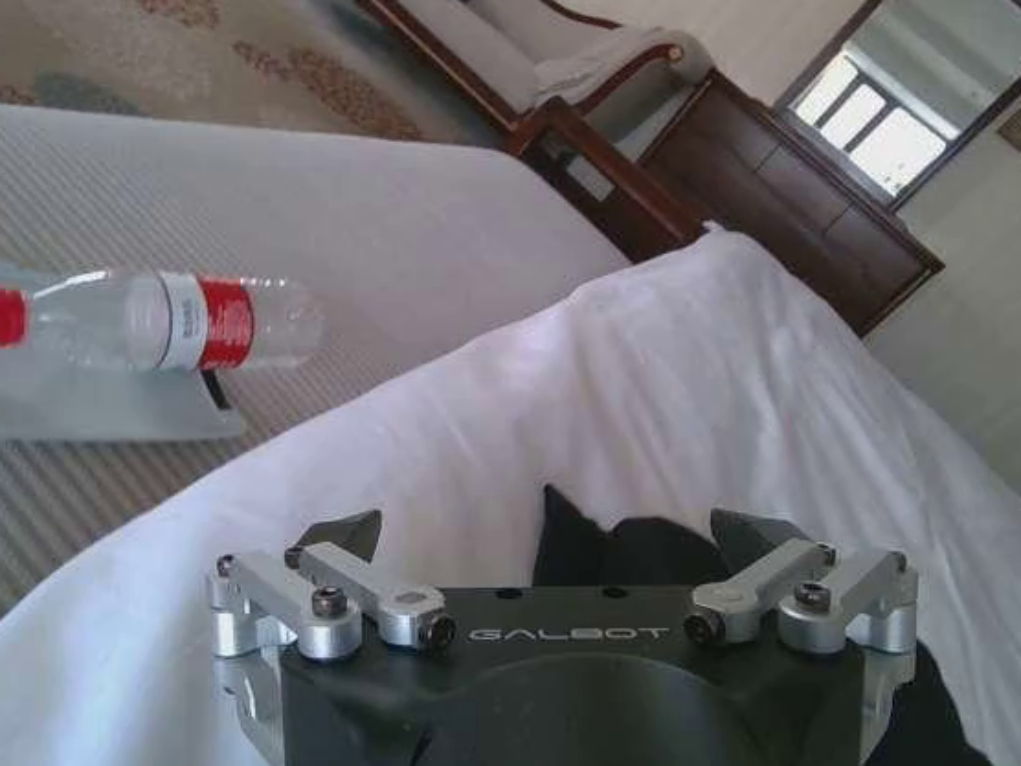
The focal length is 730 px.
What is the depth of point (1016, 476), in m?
3.17
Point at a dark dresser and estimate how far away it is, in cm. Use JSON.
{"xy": [728, 157], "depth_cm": 291.0}
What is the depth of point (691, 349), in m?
0.66
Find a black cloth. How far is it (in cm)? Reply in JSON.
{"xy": [575, 559], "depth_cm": 28.8}
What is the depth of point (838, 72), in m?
3.08
